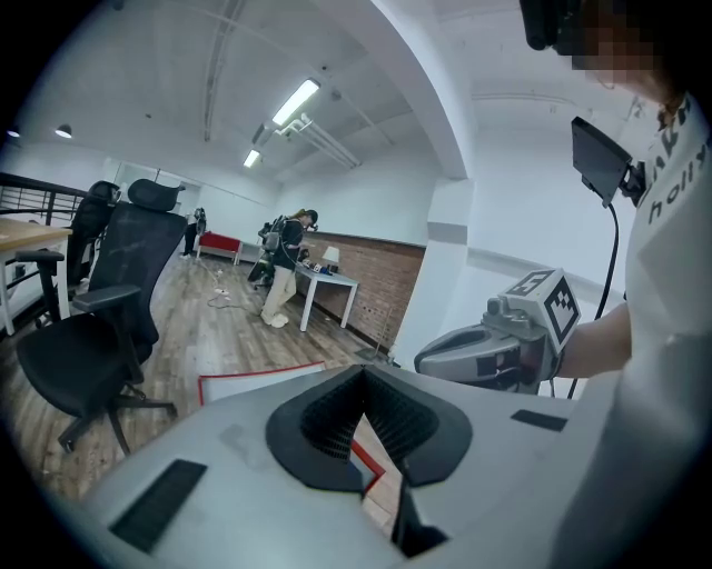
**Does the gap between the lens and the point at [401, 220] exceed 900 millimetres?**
yes

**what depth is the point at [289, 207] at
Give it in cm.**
431.3

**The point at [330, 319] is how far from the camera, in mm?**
2731

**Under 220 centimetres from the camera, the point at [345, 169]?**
no

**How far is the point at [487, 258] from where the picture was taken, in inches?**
57.5

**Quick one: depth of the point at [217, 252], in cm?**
413.2

